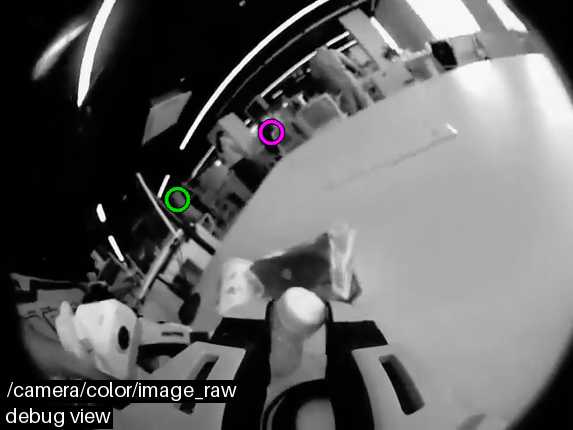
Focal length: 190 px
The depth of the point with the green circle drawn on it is 469 cm.
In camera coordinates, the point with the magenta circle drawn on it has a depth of 260 cm.
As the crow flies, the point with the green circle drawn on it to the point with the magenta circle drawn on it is 376 cm.
